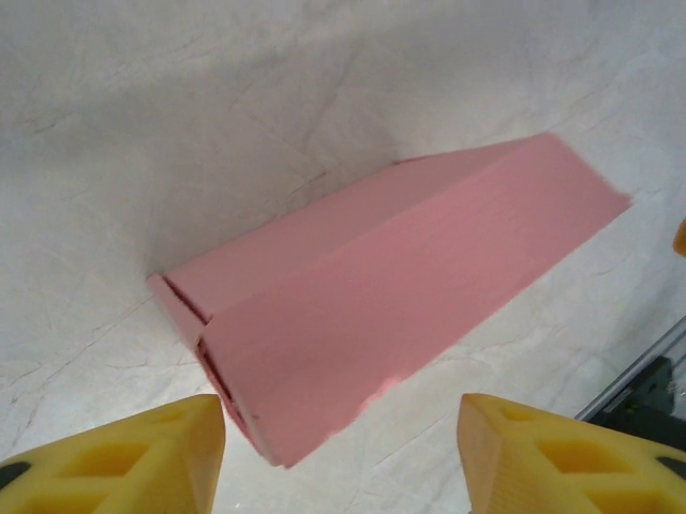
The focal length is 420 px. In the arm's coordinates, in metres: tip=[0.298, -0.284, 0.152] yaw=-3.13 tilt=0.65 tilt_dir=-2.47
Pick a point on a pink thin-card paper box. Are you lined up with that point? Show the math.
Pink thin-card paper box: at (325, 305)
Going straight down, the gripper lands at: (320, 403)
Offset right in the picture ≈ 0.007 m
Offset up in the picture ≈ 0.022 m
Picture right, in the arm's axes = (cos(yaw), sin(yaw)) = (cos(-3.13), sin(-3.13)) = (-1.000, -0.012)
Picture up, in the arm's axes = (-sin(yaw), cos(yaw)) = (0.012, -1.000)
Move = offset right × picture right + offset up × picture up = 0.007 × (-1.000, -0.012) + 0.022 × (0.012, -1.000) = (-0.007, -0.022) m
New position = tip + move = (0.298, -0.284) + (-0.007, -0.022) = (0.291, -0.306) m
Length of the move = √((-0.007)² + (-0.022)²) = 0.023 m
Lined up (within 0.02 m)? 0.023 ≥ 0.02, so no
